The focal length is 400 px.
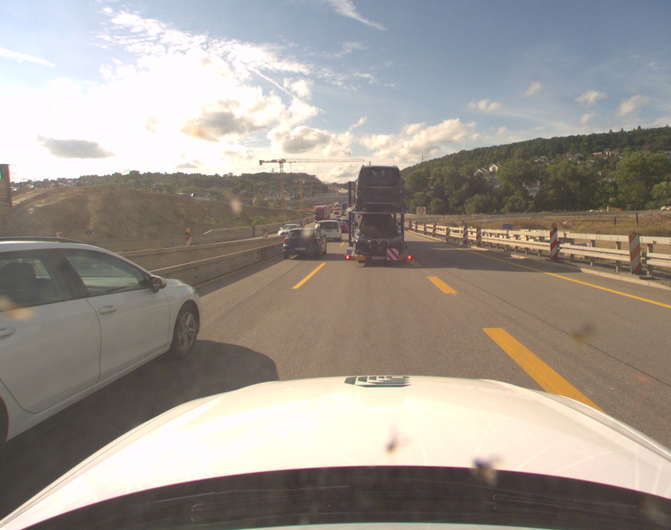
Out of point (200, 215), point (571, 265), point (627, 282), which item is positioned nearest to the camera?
point (627, 282)

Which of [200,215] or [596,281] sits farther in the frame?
[200,215]

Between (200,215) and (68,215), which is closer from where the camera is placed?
(68,215)

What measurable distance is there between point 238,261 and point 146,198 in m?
34.3

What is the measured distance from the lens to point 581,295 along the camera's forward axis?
807 centimetres

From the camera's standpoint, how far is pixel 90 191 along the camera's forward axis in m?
36.6

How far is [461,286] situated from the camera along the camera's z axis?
9611mm

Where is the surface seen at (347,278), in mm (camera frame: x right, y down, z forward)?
(403, 362, 11583)

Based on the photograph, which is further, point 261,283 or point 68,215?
point 68,215

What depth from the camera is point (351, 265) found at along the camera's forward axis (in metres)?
15.2

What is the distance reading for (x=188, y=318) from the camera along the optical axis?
5001 mm

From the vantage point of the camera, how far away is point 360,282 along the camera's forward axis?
10.8 m

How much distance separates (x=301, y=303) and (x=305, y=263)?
28.3 ft

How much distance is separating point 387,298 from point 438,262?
25.7 ft

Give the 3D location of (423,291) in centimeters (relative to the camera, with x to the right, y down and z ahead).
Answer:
(204, 59, 904)

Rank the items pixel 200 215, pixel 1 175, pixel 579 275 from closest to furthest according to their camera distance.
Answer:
1. pixel 579 275
2. pixel 1 175
3. pixel 200 215

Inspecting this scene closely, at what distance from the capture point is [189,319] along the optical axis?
501cm

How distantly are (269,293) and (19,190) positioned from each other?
3971cm

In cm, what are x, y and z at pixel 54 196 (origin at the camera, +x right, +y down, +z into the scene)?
(-2214, -550, 3338)

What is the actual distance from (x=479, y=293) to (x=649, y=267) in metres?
8.05

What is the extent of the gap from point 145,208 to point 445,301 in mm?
38674

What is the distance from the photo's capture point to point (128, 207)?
122 feet

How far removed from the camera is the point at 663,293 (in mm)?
8042
